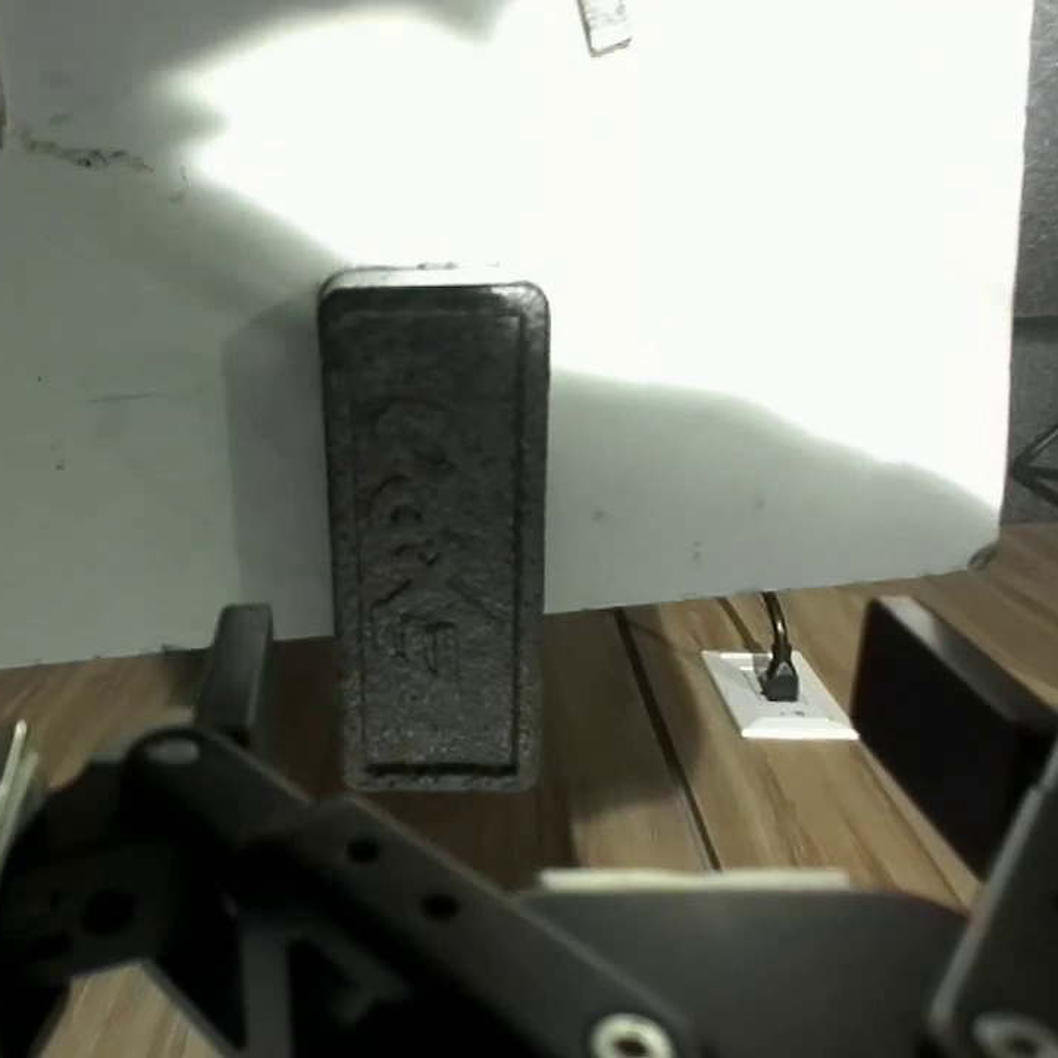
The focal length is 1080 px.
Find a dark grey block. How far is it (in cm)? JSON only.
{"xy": [434, 335], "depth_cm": 22.4}
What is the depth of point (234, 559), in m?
0.28
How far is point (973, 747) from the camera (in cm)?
13.1
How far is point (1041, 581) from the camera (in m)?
1.06
